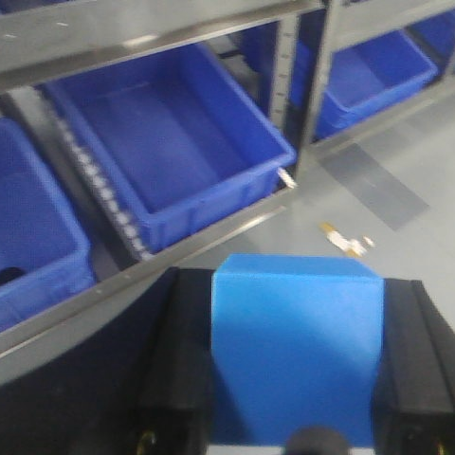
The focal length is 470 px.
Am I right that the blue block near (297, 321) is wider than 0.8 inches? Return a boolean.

True

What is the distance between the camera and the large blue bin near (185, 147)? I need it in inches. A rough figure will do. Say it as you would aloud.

Forty-five inches

